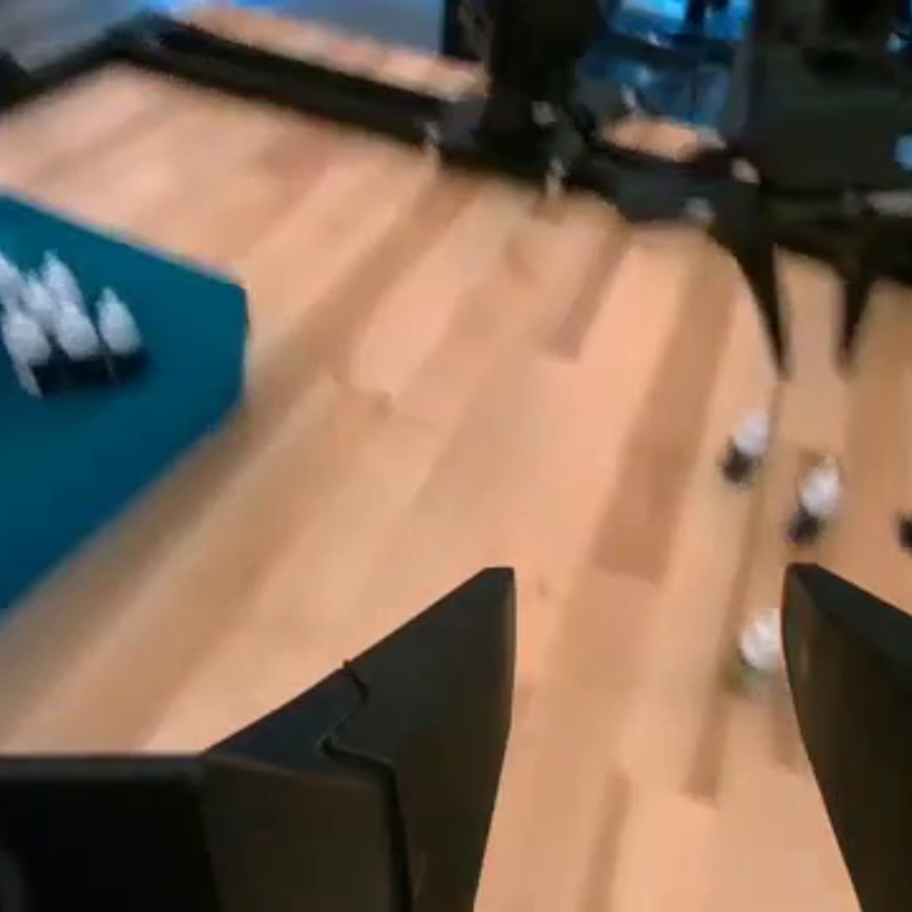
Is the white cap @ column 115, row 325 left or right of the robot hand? left
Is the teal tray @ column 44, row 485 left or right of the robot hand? left
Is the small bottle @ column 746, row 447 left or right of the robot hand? right
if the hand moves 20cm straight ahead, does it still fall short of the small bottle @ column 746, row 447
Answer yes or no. yes
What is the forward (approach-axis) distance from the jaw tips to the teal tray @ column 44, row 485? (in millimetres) approximately 215mm
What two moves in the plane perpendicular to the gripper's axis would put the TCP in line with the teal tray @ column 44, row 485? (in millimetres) left: 232mm, down: 68mm
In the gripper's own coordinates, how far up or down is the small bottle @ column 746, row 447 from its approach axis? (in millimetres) down: 91mm
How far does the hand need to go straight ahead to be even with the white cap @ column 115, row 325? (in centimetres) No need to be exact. approximately 33cm
